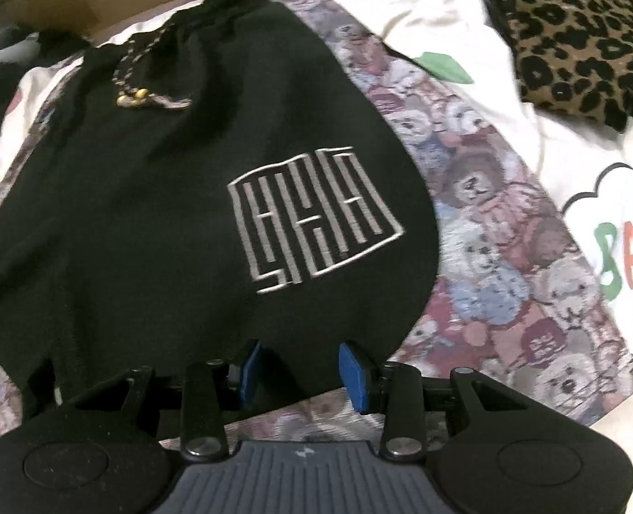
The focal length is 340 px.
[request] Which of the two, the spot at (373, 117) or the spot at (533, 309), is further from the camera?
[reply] the spot at (373, 117)
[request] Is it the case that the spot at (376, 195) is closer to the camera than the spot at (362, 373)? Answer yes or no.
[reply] no
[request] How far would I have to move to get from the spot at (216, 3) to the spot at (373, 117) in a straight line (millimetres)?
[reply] 267 millimeters
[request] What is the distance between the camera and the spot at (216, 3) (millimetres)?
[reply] 301 millimeters
